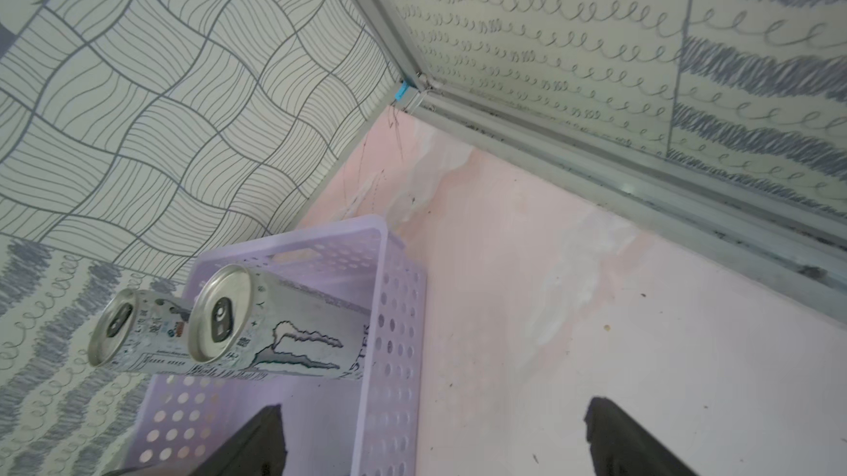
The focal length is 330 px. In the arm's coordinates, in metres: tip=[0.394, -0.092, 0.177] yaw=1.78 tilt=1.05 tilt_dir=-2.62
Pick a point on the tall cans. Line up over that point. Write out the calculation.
Tall cans: at (284, 338)
Where the gripper would land: (545, 426)
Offset right in the picture ≈ -0.121 m
Offset up in the picture ≈ 0.041 m
Picture right, in the arm's axes = (cos(yaw), sin(yaw)) = (cos(1.78), sin(1.78)) = (-0.208, 0.978)
Picture up, in the arm's axes = (-sin(yaw), cos(yaw)) = (-0.978, -0.208)
Move = offset right × picture right + offset up × picture up = -0.121 × (-0.208, 0.978) + 0.041 × (-0.978, -0.208) = (-0.015, -0.127) m
Goal = tip + move = (0.394, -0.092) + (-0.015, -0.127) = (0.379, -0.219) m
Distance to move = √((-0.015)² + (-0.127)²) = 0.128 m
Lined up before the move (within 0.02 m)? 0.128 ≥ 0.02, so no
